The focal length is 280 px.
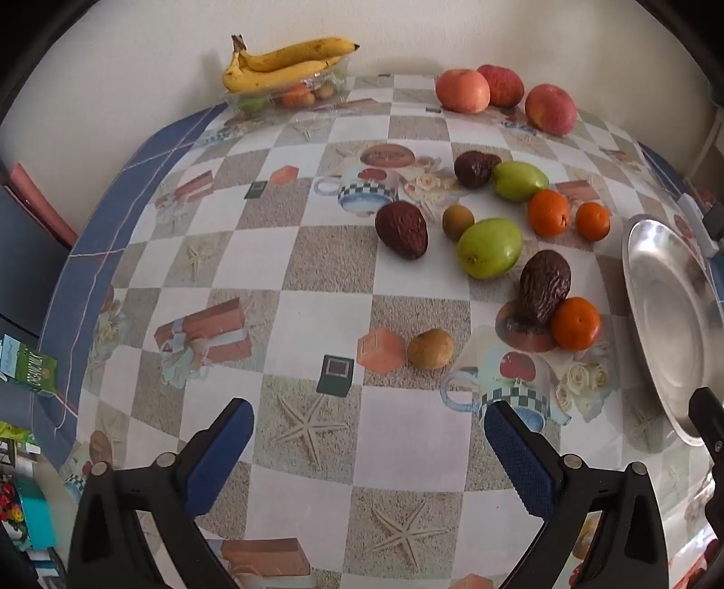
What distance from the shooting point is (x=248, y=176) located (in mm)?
255

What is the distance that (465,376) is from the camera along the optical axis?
0.16m

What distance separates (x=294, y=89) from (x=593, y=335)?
43.9 cm

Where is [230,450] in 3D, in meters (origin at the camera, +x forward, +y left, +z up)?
(0.083, 0.049, -0.047)

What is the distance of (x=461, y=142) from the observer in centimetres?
24.2

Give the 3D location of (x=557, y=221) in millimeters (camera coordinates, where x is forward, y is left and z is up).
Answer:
(171, -149, 76)

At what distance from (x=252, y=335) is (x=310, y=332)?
44 mm

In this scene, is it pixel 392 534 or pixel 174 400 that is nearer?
pixel 392 534

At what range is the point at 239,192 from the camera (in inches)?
9.72

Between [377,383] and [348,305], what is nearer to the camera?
[377,383]

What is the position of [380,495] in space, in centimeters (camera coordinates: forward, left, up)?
(14.0, -0.8, -10.4)

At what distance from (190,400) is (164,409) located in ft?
0.10

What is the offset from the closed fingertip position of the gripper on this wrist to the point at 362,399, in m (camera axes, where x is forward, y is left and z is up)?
(0.032, 0.002, -0.014)

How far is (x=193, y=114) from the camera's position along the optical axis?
0.40 metres

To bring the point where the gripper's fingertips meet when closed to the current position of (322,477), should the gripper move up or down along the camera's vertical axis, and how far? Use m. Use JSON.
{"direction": "down", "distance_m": 0.061}

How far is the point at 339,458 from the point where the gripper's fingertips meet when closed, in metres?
0.06

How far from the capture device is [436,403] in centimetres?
15.7

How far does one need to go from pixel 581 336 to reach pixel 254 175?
33.0 cm

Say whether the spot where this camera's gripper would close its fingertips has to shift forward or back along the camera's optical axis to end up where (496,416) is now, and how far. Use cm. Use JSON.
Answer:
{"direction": "back", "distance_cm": 3.4}

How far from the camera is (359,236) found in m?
0.21

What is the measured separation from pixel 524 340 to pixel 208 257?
265mm

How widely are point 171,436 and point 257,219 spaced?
0.20 metres

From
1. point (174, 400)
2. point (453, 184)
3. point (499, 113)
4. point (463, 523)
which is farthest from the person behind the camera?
point (499, 113)

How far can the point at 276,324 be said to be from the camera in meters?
0.19

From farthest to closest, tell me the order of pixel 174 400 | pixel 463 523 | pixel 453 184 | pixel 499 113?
1. pixel 499 113
2. pixel 453 184
3. pixel 174 400
4. pixel 463 523

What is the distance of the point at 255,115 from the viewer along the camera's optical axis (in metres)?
0.33

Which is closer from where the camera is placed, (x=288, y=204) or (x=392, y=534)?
(x=392, y=534)
